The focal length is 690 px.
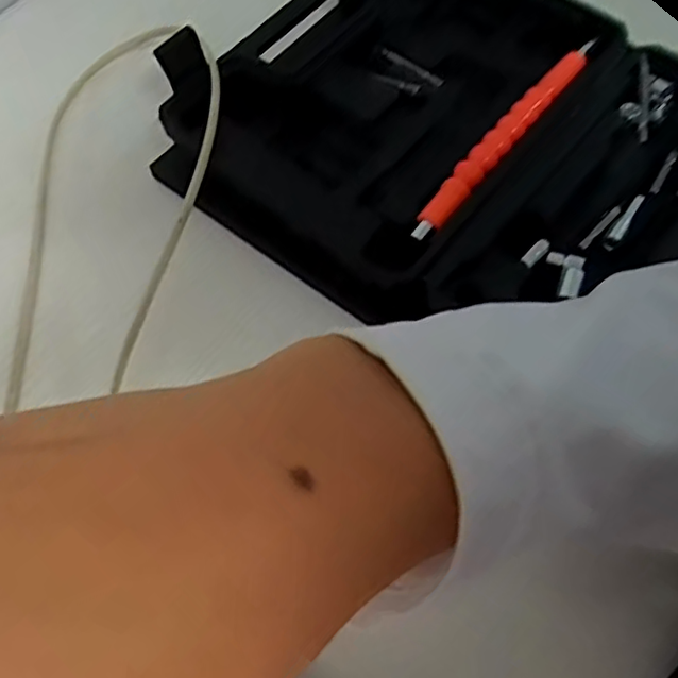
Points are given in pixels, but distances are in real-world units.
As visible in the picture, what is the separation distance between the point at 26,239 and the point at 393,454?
318 millimetres

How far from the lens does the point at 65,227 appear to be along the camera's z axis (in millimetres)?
374

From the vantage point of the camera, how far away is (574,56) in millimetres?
383

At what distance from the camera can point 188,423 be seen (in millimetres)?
121

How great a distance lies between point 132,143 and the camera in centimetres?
38.9

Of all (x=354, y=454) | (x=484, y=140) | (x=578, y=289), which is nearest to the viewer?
(x=354, y=454)

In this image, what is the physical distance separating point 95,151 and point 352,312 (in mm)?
178

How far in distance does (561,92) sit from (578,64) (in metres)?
0.026

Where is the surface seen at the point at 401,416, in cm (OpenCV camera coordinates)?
(1.1, 1.4, 12.3)

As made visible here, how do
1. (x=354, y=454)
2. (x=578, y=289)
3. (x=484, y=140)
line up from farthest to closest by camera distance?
(x=484, y=140) → (x=578, y=289) → (x=354, y=454)

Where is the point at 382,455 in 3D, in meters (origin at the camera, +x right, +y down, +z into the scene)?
(0.007, 0.020, 0.119)

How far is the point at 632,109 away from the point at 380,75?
0.454 feet

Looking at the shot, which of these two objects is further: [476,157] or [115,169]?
[115,169]

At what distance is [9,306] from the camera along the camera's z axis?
1.158 feet

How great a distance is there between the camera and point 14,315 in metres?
0.351

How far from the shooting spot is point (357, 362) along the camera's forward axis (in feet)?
0.448

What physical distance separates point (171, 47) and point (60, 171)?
9.8 cm

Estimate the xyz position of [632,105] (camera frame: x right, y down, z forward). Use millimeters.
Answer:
(157, -125, 369)

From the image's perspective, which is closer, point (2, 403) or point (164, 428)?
point (164, 428)

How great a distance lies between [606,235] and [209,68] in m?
0.223

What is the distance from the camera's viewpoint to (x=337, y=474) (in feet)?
0.377

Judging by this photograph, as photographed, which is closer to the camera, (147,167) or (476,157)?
(476,157)

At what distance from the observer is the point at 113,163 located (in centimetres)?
38.7
